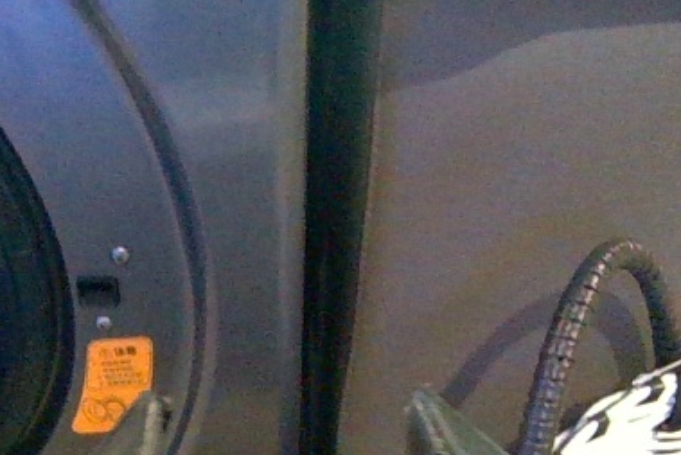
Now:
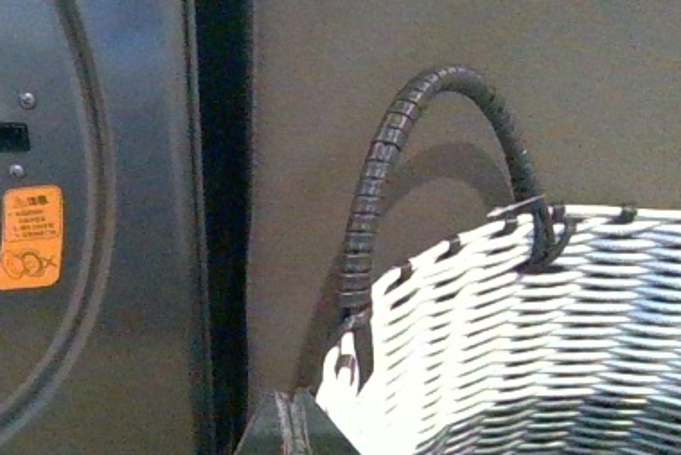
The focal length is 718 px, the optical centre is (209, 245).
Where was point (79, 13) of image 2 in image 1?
[185, 173]
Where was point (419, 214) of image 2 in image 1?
[536, 358]
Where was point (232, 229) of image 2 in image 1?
[327, 363]
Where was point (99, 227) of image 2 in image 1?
[192, 378]
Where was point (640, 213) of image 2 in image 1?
out of view
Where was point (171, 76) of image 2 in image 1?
[283, 235]
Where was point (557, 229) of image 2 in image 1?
out of view
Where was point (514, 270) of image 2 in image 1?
[650, 430]
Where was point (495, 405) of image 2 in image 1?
out of view
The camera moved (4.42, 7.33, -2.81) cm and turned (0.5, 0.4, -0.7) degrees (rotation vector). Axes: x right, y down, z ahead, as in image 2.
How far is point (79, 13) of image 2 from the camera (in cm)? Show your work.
Same point in image 1: (185, 173)
Lens distortion: small
With the camera's turn undone = (185, 173) rotated by (-0.5, -0.4, 0.7) degrees = (181, 179)
Disparity in y = 179 - 13 = 166 px
Pixels from centre = 179 - 245 = -66 px
Depth = (focal length * move down - pixels from centre * move ahead) / disparity = (718 * 7.33 - (-66) * (-2.81)) / 166 = (5262.94 - 185.46) / 166 = 5077.48 / 166 = 30.6 cm
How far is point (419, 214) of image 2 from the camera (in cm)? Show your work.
Same point in image 1: (536, 358)
Lens distortion: small
With the camera's turn undone = (536, 358) rotated by (-0.5, -0.4, 0.7) degrees = (529, 368)
Disparity in y = 368 - 214 = 154 px
Pixels from centre = 368 - 245 = 123 px
Depth = (focal length * move down - pixels from centre * move ahead) / disparity = (718 * 7.33 - 123 * (-2.81)) / 154 = (5262.94 - (-345.63)) / 154 = 5608.57 / 154 = 36.4 cm
